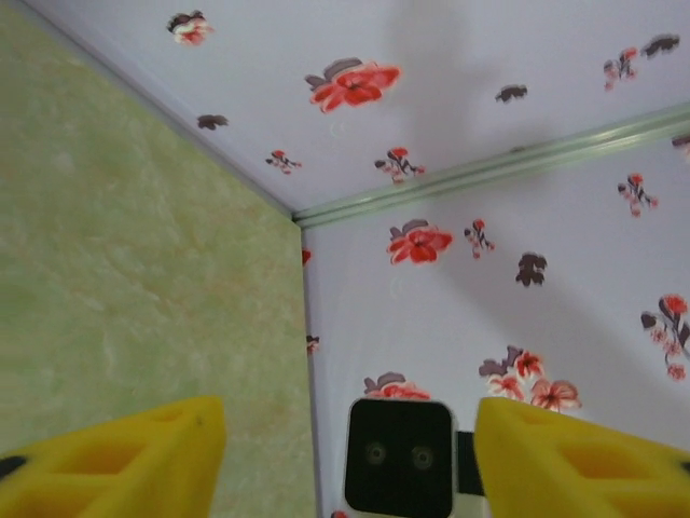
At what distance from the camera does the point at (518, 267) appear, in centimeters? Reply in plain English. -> The camera is 69.6 cm from the point at (518, 267).
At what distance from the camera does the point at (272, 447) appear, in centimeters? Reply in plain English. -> The camera is 58.3 cm from the point at (272, 447).
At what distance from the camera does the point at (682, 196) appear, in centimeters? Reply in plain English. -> The camera is 63.2 cm from the point at (682, 196).
